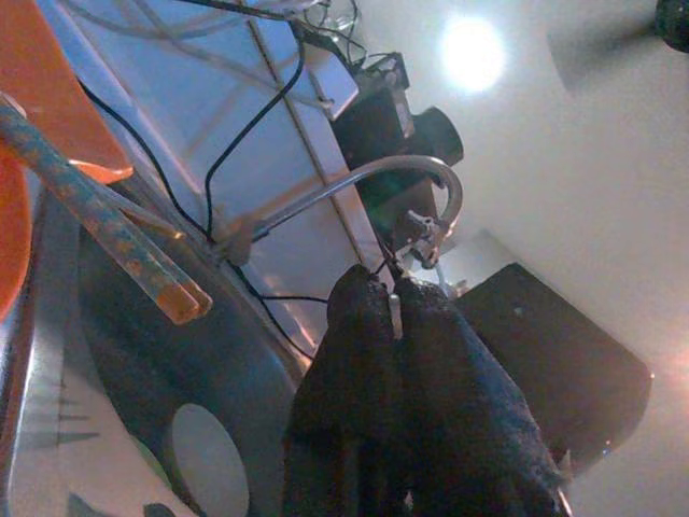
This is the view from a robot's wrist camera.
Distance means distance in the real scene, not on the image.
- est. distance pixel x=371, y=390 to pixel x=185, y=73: 51 centimetres.
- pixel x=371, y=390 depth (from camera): 6 centimetres.
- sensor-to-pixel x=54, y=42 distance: 22 centimetres.
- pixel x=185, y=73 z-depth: 48 centimetres.
